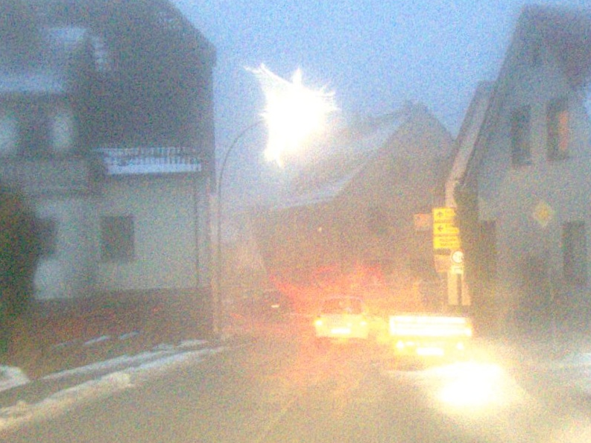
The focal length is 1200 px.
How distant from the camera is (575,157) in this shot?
29.4m

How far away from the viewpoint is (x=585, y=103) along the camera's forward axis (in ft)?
94.4

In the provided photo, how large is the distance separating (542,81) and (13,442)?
71.9 feet

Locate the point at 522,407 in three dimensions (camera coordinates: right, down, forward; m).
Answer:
(3.08, 2.41, 16.13)

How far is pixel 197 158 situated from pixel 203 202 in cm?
120

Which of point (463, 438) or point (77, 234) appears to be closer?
point (463, 438)

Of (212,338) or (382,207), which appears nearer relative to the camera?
(212,338)

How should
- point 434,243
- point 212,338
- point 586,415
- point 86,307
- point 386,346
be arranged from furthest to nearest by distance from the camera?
point 434,243
point 212,338
point 86,307
point 386,346
point 586,415

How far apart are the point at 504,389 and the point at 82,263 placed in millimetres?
18257

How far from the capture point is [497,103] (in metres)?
33.2

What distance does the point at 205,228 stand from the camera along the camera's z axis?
35233 mm

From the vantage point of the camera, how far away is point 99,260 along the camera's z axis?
115 feet

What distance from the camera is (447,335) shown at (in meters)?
24.4

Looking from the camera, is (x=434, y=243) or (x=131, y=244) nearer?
(x=131, y=244)

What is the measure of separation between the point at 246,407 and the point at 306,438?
381 centimetres

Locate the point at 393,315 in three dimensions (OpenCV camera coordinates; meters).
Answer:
(1.99, 1.82, 24.49)

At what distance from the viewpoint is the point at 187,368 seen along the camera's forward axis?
24.4 m

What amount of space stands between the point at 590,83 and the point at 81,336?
14.0m

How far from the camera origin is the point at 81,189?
32.7m

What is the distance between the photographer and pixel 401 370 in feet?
80.5

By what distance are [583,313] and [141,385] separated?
1331cm

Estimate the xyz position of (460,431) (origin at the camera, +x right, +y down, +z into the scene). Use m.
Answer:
(1.84, 2.22, 13.21)

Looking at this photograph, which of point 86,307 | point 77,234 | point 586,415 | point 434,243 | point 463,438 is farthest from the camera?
point 434,243
